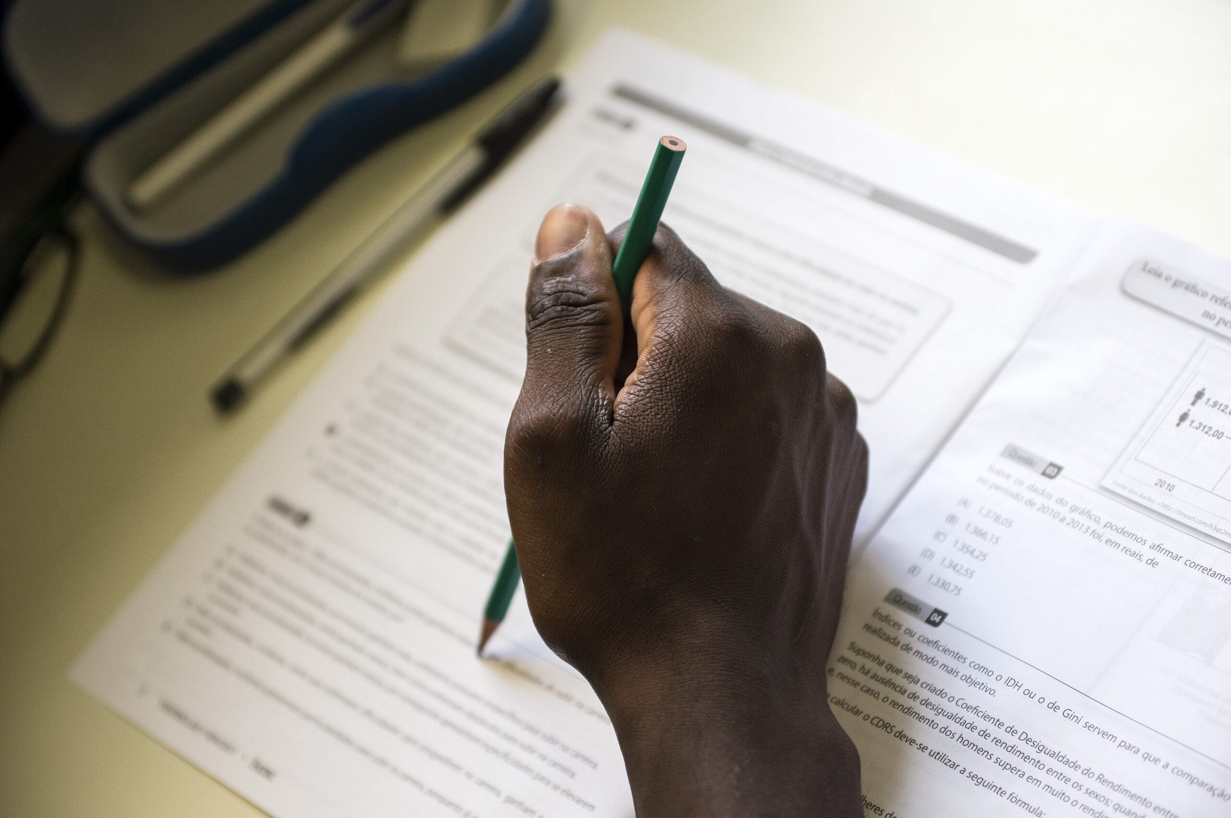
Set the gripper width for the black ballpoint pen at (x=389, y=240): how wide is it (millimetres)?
Looks like 10 millimetres.
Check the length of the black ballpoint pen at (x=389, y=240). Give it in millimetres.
It's 155 millimetres long.
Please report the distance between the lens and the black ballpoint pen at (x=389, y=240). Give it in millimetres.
It's 366 millimetres away.
